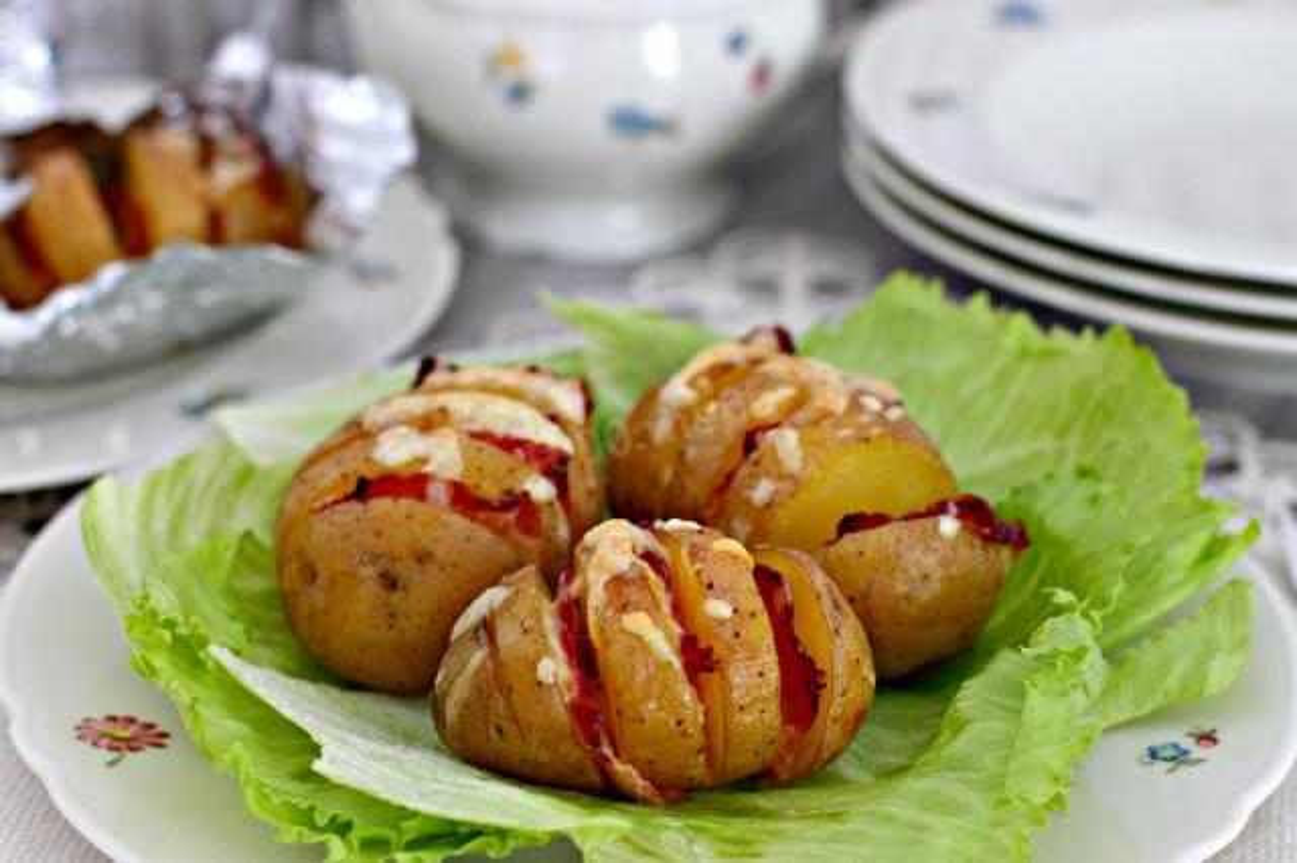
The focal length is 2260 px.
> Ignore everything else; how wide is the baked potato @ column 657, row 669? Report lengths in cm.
4.9 centimetres, roughly.
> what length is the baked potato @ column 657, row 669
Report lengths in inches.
It measures roughly 3.1 inches.
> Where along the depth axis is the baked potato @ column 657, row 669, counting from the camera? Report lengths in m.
Its depth is about 0.398 metres.
